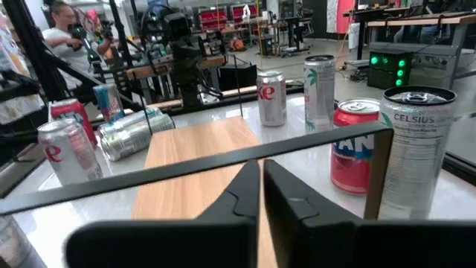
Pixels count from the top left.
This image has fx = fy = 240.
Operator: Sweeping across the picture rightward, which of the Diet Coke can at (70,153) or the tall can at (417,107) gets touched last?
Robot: The tall can.
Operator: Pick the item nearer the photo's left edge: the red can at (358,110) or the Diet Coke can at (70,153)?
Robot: The Diet Coke can.
